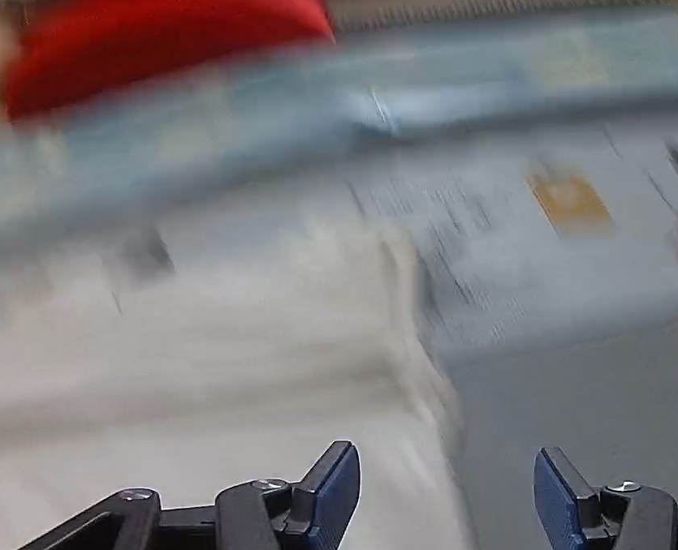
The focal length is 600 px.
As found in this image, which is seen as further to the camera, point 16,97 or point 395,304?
point 16,97

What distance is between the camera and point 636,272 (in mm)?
473

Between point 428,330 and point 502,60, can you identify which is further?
point 502,60

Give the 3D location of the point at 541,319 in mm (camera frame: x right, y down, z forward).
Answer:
(157, 34, 454)

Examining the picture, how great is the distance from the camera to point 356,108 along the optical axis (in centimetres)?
82.5

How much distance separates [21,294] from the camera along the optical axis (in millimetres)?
698

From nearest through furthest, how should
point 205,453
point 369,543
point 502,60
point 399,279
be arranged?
point 369,543, point 205,453, point 399,279, point 502,60

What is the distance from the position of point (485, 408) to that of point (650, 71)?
2.292ft

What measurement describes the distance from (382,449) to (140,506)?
313mm

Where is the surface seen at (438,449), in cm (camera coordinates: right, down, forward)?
(6.2, 11.1, 37.4)

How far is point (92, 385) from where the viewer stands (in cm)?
51.5

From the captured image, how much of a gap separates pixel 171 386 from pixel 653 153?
0.57 m

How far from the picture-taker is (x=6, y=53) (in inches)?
38.12

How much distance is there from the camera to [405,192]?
67.1 centimetres

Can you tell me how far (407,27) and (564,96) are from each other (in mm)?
638

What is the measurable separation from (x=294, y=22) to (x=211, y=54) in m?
0.14

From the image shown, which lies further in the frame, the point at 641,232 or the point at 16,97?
the point at 16,97

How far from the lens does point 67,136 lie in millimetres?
960

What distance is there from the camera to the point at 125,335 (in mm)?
572

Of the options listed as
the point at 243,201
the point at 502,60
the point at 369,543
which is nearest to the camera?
the point at 369,543

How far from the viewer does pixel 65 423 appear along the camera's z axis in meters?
0.48

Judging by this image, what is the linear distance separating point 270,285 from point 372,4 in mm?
1026

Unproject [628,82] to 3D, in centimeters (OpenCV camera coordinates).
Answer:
(41.2, -29.2, 79.0)
